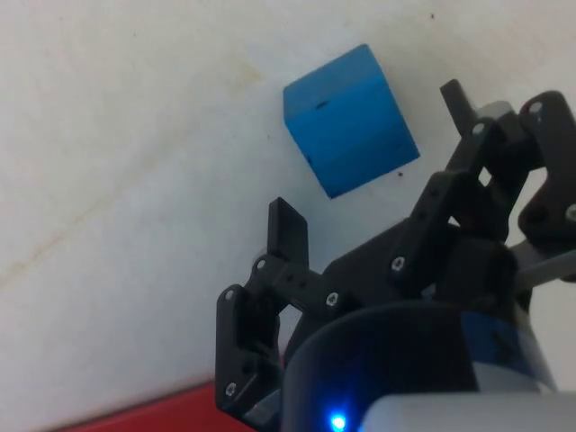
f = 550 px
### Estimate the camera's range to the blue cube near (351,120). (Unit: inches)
9.5

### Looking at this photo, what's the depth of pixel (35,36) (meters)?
0.280

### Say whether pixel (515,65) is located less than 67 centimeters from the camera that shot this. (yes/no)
Yes.

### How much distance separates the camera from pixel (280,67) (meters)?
0.289

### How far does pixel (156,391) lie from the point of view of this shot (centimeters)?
42.4

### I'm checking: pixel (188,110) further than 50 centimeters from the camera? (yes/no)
No.

